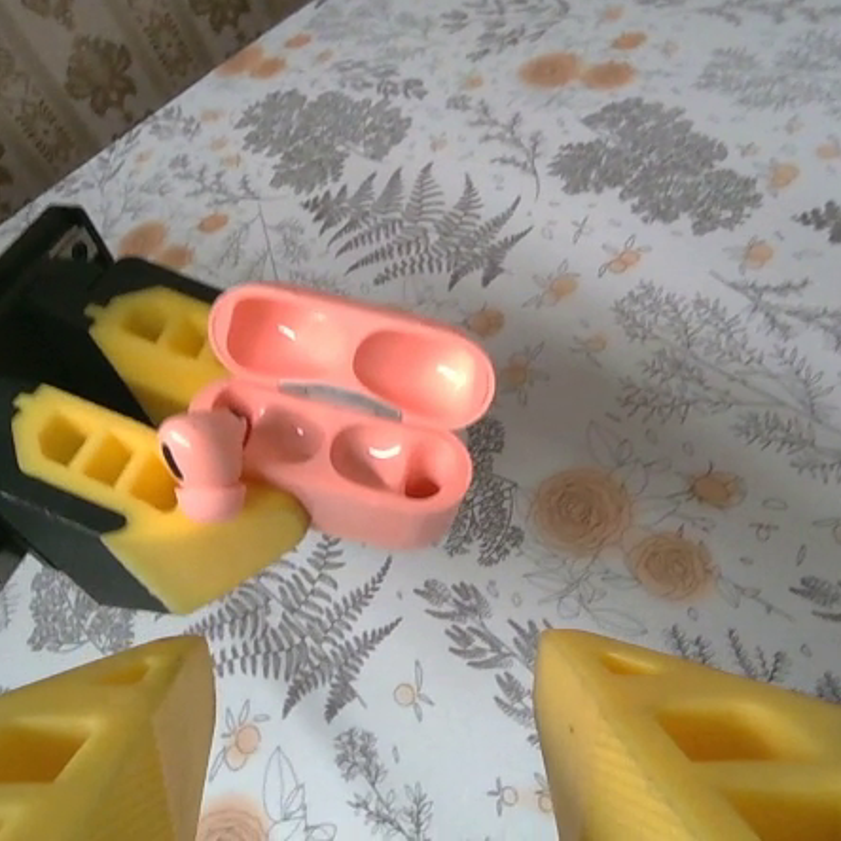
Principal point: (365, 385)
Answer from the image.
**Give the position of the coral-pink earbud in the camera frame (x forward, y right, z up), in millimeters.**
(137, -30, -11)

